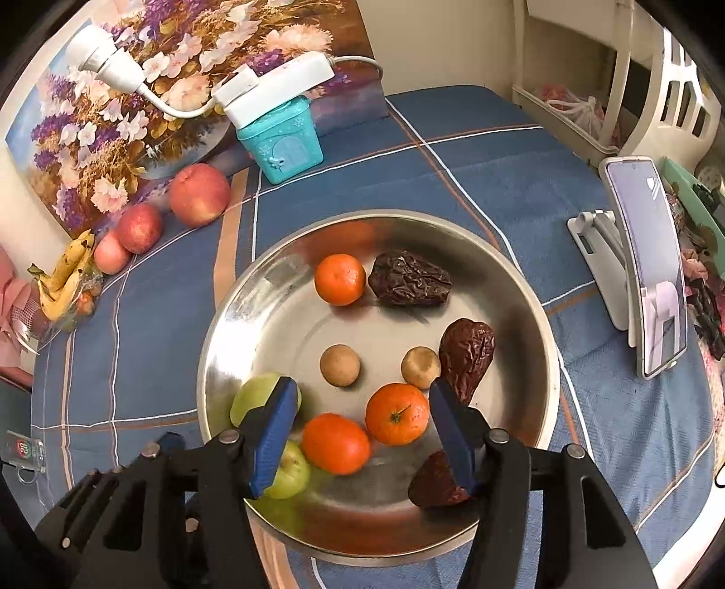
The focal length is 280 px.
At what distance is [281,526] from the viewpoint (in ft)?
0.40

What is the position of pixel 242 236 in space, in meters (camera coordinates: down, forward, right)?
(-0.075, 0.253, -0.119)

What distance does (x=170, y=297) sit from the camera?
249 millimetres

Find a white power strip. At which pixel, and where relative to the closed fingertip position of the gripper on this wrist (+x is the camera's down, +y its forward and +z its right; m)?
(277, 86), offset (-0.253, 0.064, -0.082)

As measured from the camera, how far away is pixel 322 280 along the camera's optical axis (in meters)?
0.18

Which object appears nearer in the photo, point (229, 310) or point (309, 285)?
point (229, 310)

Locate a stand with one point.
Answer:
(606, 278)

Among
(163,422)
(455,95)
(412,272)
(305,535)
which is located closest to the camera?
(305,535)

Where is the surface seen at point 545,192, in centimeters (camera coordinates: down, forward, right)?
(-11.6, 20.9, 18.0)

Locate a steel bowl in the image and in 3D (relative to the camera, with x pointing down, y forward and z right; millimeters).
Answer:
(236, 326), at (12, 194, -94)

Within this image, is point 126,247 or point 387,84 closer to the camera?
point 126,247

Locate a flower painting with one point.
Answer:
(136, 91)

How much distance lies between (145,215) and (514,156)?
0.47 meters

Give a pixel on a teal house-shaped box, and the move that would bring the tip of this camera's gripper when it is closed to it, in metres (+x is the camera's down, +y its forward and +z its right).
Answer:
(281, 141), offset (-0.213, 0.111, -0.084)

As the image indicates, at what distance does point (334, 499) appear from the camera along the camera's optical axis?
0.15 meters

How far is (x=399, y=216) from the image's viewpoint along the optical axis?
0.19 metres

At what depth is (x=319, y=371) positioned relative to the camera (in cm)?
18.8

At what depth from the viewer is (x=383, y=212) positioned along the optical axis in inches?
7.57

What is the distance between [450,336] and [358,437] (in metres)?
0.08

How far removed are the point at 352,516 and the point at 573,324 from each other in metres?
0.20

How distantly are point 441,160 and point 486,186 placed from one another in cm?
5.9

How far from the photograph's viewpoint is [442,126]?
10.96 inches
